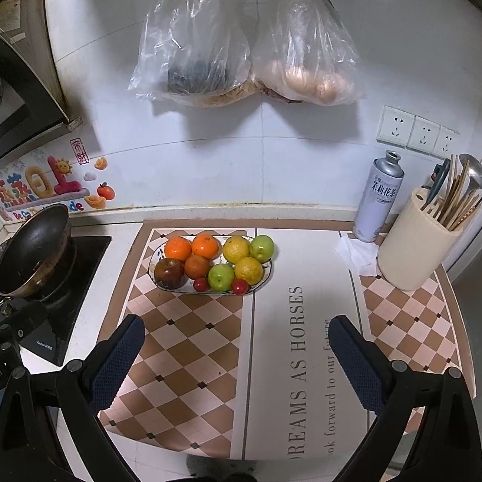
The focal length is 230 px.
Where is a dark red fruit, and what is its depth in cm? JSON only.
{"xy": [169, 273], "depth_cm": 45.0}
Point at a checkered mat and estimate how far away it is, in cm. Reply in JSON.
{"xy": [185, 352], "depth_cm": 40.3}
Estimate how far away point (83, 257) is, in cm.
57.0
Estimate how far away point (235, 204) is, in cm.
59.6
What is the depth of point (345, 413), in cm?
30.0
